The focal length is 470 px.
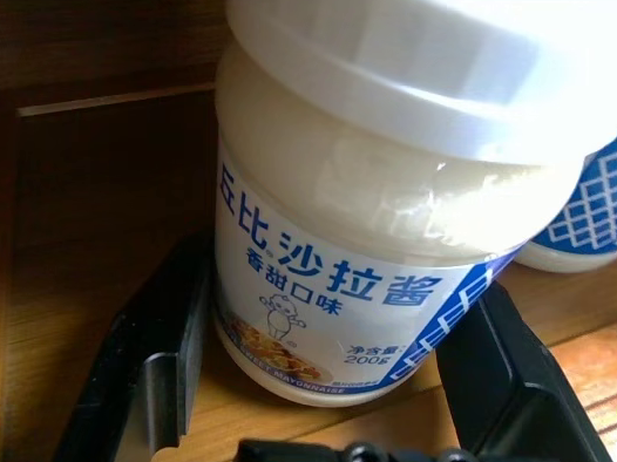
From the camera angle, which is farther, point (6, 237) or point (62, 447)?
point (6, 237)

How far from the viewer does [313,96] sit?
0.053m

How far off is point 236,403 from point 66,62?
136mm

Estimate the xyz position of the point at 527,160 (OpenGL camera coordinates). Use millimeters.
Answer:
(25, 8, -54)

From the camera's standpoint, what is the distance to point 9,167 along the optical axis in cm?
14.5

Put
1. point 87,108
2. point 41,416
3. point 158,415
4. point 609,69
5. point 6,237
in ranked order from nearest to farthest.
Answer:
point 609,69
point 158,415
point 41,416
point 6,237
point 87,108

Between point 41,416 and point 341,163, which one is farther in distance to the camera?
point 41,416

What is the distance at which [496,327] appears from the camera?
0.273 feet

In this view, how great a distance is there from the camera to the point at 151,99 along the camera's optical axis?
0.565 feet

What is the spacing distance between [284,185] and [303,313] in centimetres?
2.5

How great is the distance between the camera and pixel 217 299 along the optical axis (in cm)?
9.3

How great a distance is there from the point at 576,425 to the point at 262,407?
63mm

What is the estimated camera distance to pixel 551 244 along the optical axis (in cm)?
13.0

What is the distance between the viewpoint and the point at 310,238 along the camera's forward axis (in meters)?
0.064

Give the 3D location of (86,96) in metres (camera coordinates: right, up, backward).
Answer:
(-0.083, 0.050, -0.168)

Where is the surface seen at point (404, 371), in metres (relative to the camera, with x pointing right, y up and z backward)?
(0.019, -0.028, -0.091)

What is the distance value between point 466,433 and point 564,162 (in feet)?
0.187

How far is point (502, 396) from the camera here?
7.8 centimetres

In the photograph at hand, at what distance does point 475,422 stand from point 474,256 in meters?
0.039

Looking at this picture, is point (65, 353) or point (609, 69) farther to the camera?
point (65, 353)

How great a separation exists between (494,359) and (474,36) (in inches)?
2.21

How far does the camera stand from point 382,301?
0.070 m

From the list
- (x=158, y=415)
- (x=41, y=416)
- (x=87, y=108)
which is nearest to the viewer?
(x=158, y=415)
